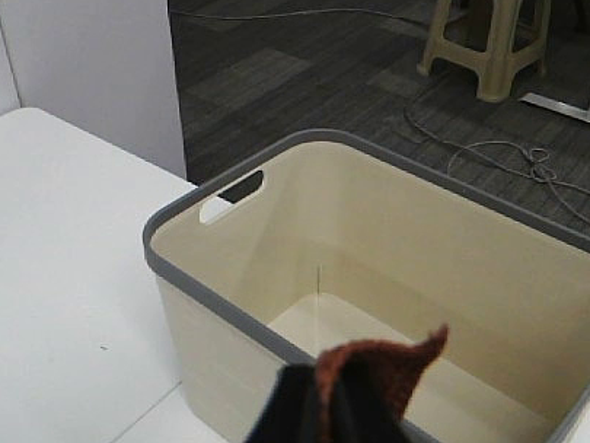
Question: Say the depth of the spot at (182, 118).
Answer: ~8.4 feet

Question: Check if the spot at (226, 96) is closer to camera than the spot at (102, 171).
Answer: no

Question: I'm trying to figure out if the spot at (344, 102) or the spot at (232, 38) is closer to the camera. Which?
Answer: the spot at (344, 102)

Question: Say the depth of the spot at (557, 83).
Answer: ~9.1 feet

